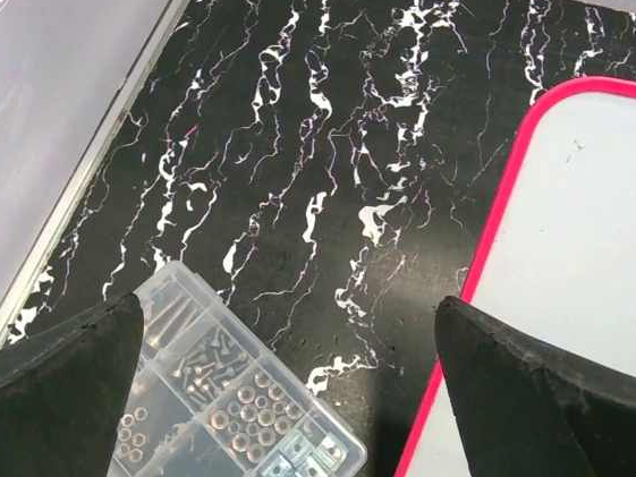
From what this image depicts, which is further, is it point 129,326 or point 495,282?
point 495,282

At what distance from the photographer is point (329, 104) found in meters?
0.489

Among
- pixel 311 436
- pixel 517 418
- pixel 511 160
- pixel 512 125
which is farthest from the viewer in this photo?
pixel 512 125

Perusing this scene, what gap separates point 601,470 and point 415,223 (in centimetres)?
37.5

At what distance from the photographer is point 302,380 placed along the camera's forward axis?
0.377m

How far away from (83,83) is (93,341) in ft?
1.397

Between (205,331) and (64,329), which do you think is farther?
(205,331)

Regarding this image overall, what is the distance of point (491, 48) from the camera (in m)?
0.535

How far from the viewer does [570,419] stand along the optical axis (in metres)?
0.080

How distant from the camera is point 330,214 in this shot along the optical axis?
17.27 inches

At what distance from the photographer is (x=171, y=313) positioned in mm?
356

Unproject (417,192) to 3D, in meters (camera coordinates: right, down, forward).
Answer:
(0.091, -0.042, 0.455)

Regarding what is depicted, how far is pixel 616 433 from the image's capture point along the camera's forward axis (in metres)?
0.069

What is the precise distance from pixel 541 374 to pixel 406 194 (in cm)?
37.1

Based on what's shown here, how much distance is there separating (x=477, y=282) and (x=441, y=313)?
94 millimetres

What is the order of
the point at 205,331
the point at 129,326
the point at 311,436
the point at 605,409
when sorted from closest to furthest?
the point at 605,409 → the point at 129,326 → the point at 311,436 → the point at 205,331

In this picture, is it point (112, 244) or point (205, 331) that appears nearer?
point (205, 331)

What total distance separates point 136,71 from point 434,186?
319 millimetres

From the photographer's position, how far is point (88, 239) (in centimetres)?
41.5

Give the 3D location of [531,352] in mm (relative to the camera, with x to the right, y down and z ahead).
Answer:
(43, 23, 101)

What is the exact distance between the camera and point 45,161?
43.5 cm

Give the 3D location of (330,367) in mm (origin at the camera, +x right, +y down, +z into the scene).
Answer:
(9, 101, 383)

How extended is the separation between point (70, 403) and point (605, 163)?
211mm
